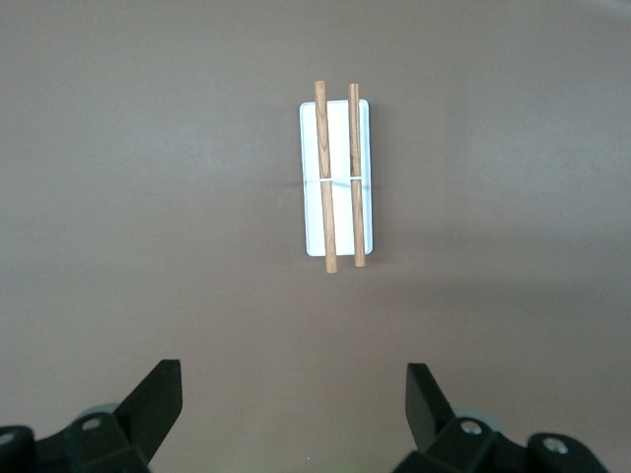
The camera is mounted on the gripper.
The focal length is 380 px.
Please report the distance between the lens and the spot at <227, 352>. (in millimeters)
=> Roughly 656 mm.
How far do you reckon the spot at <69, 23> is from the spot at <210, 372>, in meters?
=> Just about 0.607 m.
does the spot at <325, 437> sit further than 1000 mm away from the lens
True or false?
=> false
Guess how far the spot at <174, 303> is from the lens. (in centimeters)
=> That's 64.7 cm.
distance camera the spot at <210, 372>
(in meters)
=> Approximately 0.663 m.
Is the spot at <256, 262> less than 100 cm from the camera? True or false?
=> true
